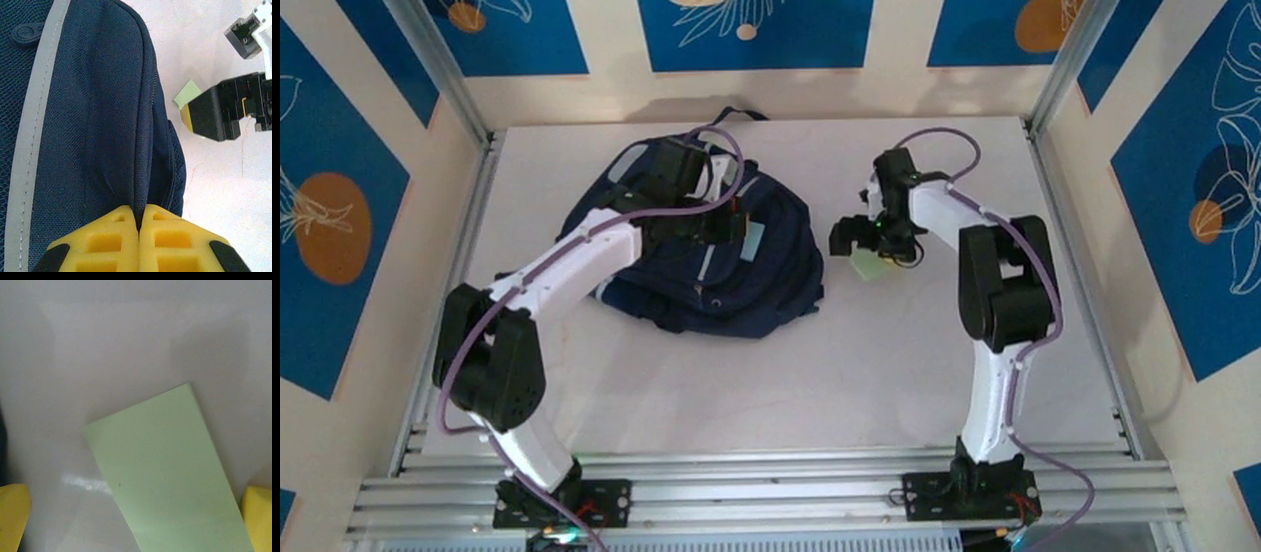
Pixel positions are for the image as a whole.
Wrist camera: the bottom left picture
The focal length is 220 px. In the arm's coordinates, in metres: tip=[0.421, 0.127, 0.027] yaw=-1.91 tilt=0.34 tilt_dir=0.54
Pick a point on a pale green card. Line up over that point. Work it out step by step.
Pale green card: pixel (173, 472)
Where the gripper would land: (141, 483)
Error right in the picture ≈ 0.015 m
Error up in the picture ≈ 0.008 m
Picture right, in the arm's axes = (cos(yaw), sin(yaw)) = (cos(-1.91), sin(-1.91)) = (-0.333, -0.943)
Picture up, in the arm's axes = (-sin(yaw), cos(yaw)) = (0.943, -0.333)
Move = error right · picture right + error up · picture up = 0.015 · (-0.333, -0.943) + 0.008 · (0.943, -0.333) = (0.003, -0.017) m
New position = tip + move = (0.421, 0.127) + (0.003, -0.017) = (0.424, 0.110) m
Length of the move = √(0.003² + (-0.017)²) = 0.017 m
Lined up before moving (within 0.02 m)? 0.017 < 0.02, so yes
